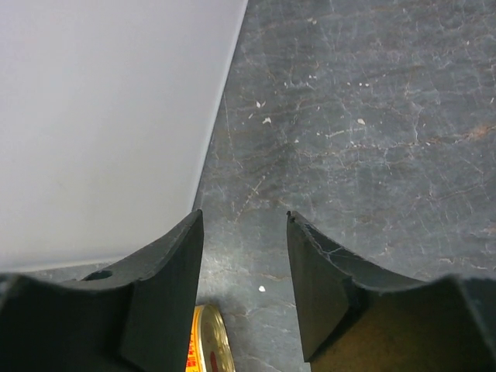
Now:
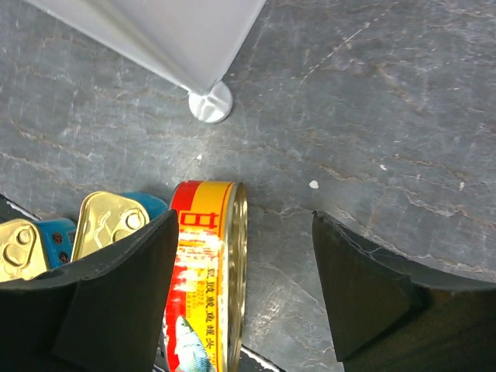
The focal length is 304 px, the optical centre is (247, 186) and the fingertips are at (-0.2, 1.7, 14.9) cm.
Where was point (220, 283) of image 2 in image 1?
out of view
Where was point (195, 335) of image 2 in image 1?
out of view
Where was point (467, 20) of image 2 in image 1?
[322, 159]
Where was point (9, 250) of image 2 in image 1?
out of view
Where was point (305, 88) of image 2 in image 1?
[238, 226]
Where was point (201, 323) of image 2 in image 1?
out of view
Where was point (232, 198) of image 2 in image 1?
[200, 318]
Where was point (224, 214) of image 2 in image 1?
[196, 332]
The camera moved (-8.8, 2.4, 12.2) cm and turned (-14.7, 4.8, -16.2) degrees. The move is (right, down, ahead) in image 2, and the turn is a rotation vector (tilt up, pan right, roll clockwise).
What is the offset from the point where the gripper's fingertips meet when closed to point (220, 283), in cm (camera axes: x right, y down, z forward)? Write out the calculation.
In image 1: out of view, so can't triangulate
Depth by eye ≈ 18.8 cm
Right of the camera = (x - centre x) · depth / focal length = (220 - 247) · 18.8 / 304 = -1.7 cm
Down from the camera = (y - centre y) · depth / focal length = (283 - 186) · 18.8 / 304 = 6.0 cm
From the fingertips = (right, down, depth) - fingertips = (-1.7, 6.0, 18.8) - (-0.2, 1.7, 14.9) = (-1.5, 4.3, 3.9) cm
Would the fingertips close on that exact spot? no
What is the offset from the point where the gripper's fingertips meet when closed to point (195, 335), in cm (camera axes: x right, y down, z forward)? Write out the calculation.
In image 1: out of view, so can't triangulate
Depth by eye ≈ 19.4 cm
Right of the camera = (x - centre x) · depth / focal length = (195 - 247) · 19.4 / 304 = -3.3 cm
Down from the camera = (y - centre y) · depth / focal length = (335 - 186) · 19.4 / 304 = 9.5 cm
From the fingertips = (right, down, depth) - fingertips = (-3.3, 9.5, 19.4) - (-0.2, 1.7, 14.9) = (-3.1, 7.8, 4.5) cm
Would the fingertips close on that exact spot? no
